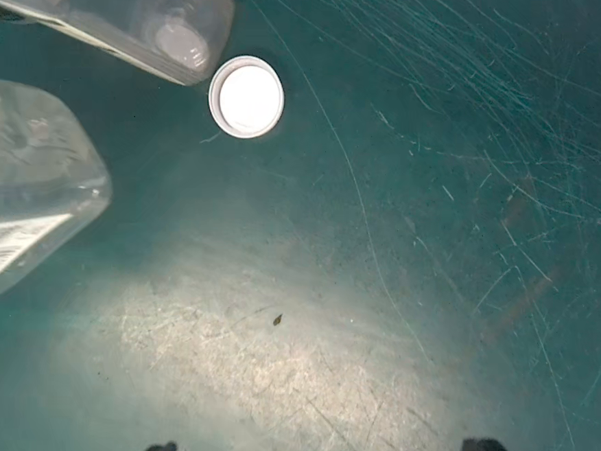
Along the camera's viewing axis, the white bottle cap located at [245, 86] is 26.5 centimetres out.
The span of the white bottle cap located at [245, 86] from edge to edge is 4.3 centimetres.
